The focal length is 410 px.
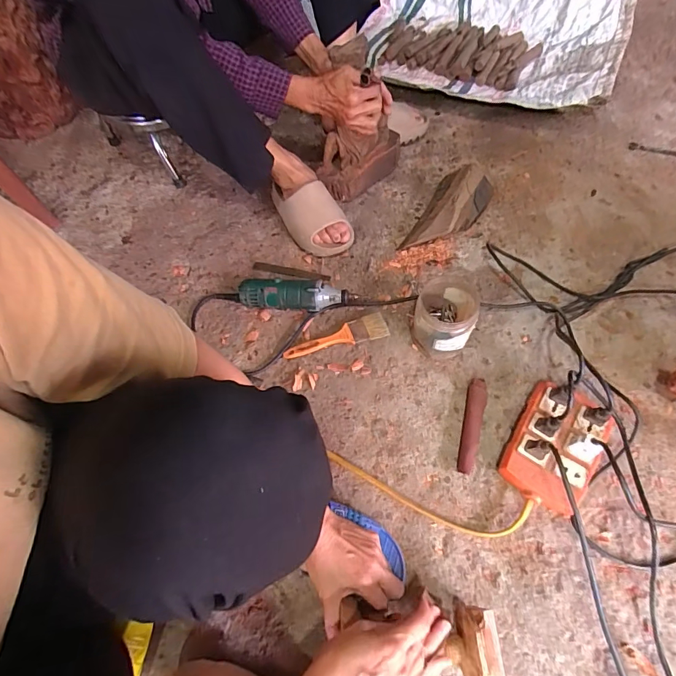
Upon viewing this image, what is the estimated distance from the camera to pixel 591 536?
55.6 cm

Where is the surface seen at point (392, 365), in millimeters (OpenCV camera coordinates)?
(91, 47, 687)

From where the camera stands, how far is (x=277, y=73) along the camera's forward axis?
0.688 m

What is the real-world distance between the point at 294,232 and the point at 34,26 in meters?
0.704

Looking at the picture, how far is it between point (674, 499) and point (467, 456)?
294mm

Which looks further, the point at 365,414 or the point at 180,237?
the point at 180,237

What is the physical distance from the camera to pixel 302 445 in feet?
0.645

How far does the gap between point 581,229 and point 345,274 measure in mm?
489

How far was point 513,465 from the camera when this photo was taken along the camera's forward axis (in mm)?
573

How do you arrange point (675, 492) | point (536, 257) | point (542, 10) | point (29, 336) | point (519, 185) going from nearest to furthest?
point (29, 336) → point (675, 492) → point (536, 257) → point (519, 185) → point (542, 10)

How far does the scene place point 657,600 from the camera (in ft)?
1.707

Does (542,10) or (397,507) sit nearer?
(397,507)

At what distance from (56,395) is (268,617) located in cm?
43.4

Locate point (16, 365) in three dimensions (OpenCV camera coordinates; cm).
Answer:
(-15.5, 1.4, 19.8)

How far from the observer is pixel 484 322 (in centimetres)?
72.2

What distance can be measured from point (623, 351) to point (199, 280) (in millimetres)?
769

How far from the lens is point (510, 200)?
2.828 ft

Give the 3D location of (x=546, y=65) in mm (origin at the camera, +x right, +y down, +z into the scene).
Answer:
(539, -703, 1055)

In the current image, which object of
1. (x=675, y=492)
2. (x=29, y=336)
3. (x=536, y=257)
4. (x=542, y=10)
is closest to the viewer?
(x=29, y=336)

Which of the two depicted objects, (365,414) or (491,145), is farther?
(491,145)

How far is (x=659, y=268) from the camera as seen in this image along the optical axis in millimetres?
772

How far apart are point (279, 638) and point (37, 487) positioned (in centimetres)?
40.3

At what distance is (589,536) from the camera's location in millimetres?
556
